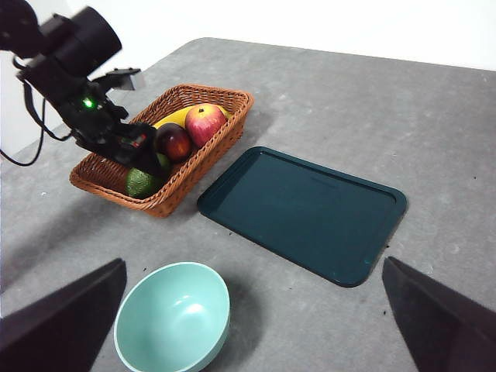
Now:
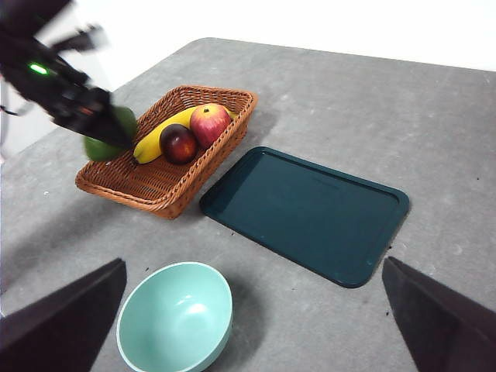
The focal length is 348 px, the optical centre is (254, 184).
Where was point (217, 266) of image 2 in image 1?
[214, 266]
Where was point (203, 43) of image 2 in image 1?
[201, 43]
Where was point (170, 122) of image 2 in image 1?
[166, 120]
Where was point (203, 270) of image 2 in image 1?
[200, 270]
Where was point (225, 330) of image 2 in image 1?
[222, 330]
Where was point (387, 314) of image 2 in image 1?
[384, 313]
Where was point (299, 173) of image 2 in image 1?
[297, 172]
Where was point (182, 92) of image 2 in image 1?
[181, 91]
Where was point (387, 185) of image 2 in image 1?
[385, 184]
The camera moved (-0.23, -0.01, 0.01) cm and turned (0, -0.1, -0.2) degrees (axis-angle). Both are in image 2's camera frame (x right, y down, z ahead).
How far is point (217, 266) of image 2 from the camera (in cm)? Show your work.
In image 1: (214, 266)
Lens distortion: small
Without the rotation = (214, 266) rotated by (0, 0.1, 0.2) degrees = (214, 266)
Parallax in x = 214 - 217 = -3 px, too small to triangulate
Estimated depth ≈ 45.1 cm
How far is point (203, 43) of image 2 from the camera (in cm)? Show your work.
In image 1: (201, 43)
Lens distortion: small
Without the rotation = (201, 43) rotated by (0, 0.1, 0.2) degrees = (202, 43)
Parallax in x = 202 - 203 = -1 px, too small to triangulate
Estimated depth ≈ 97.8 cm
